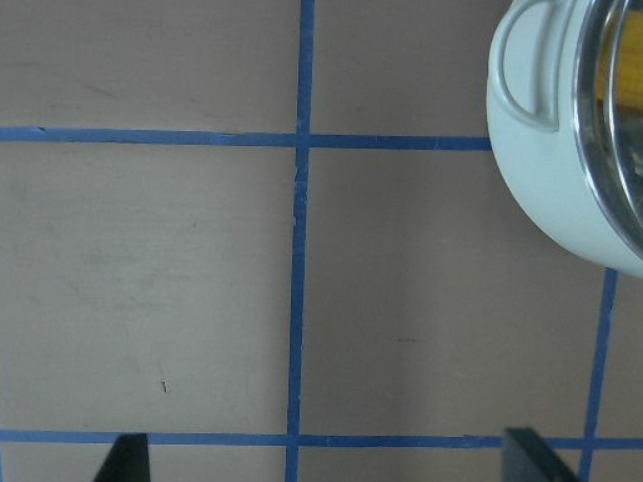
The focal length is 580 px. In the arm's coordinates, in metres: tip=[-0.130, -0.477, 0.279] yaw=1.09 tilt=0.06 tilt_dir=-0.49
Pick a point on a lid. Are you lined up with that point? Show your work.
Lid: at (617, 25)
Spot straight below the gripper: (292, 250)
Offset right in the picture ≈ 0.156 m
Offset up in the picture ≈ 0.137 m
Picture right, in the arm's axes = (cos(yaw), sin(yaw)) = (cos(1.09), sin(1.09)) = (0.462, 0.887)
Picture up, in the arm's axes = (-sin(yaw), cos(yaw)) = (-0.887, 0.462)
Move = offset right × picture right + offset up × picture up = 0.156 × (0.462, 0.887) + 0.137 × (-0.887, 0.462) = (-0.049, 0.202) m
New position = tip + move = (-0.130, -0.477) + (-0.049, 0.202) = (-0.179, -0.275) m
Distance to move = √((-0.049)² + 0.202²) = 0.208 m
Lined up (within 0.02 m)? 0.208 ≥ 0.02, so no
